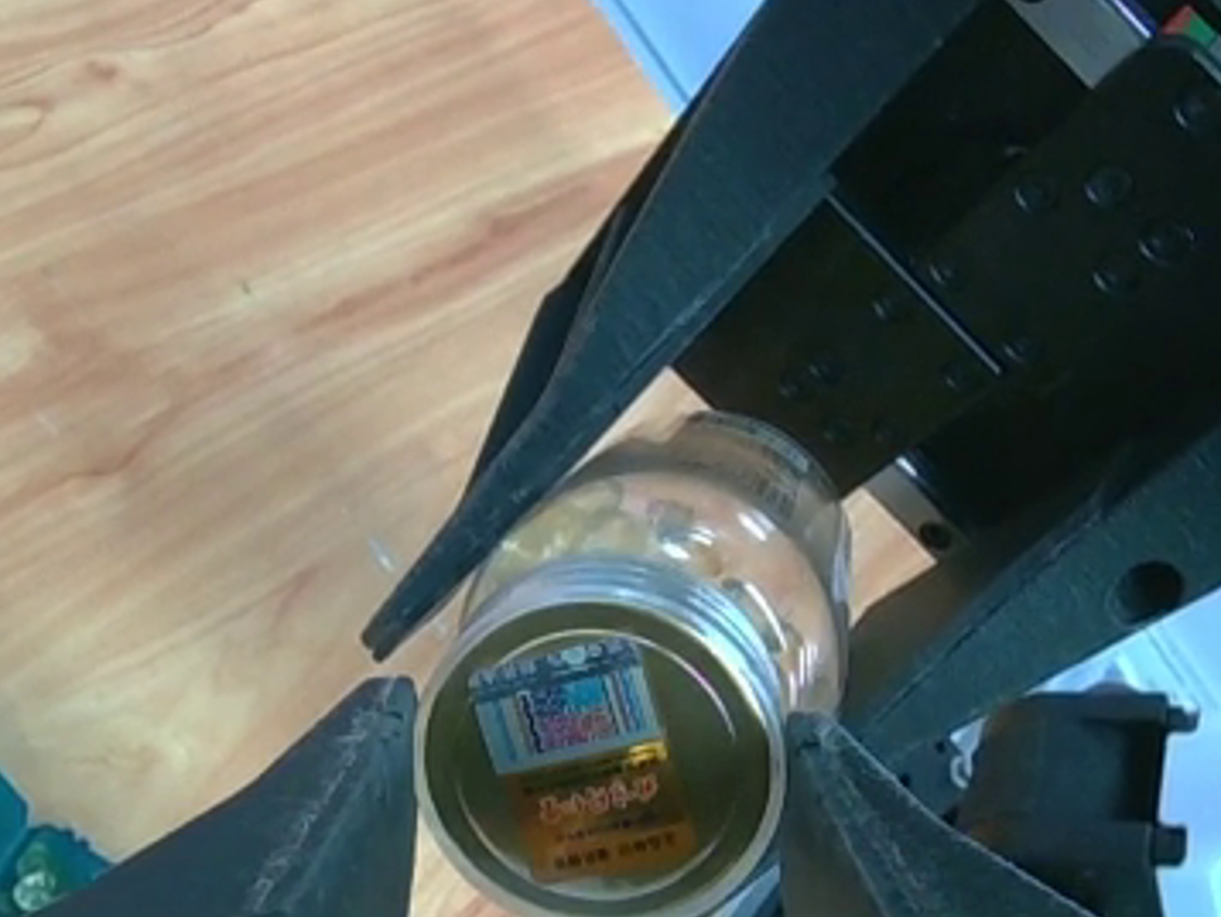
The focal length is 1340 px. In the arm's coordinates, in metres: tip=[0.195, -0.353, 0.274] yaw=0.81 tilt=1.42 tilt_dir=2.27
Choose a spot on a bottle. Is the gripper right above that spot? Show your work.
Bottle: at (651, 621)
Spot straight below the gripper: (602, 732)
Error right in the image ≈ -0.006 m, ignoring height (the point only appears right of the landing spot because of the viewpoint)
Error up in the image ≈ 0.006 m
Image right, in the arm's axes = (cos(yaw), sin(yaw)) = (cos(0.81), sin(0.81)) = (0.689, 0.724)
Image up, in the arm's axes = (-sin(yaw), cos(yaw)) = (-0.724, 0.689)
Move = error right × image right + error up × image up = -0.006 × (0.689, 0.724) + 0.006 × (-0.724, 0.689) = (-0.008, 0.000) m
Goal = tip + move = (0.195, -0.353) + (-0.008, 0.000) = (0.187, -0.353) m
Length of the move = √((-0.008)² + 0.000²) = 0.008 m
Lined up (within 0.02 m)? 0.008 < 0.02, so yes
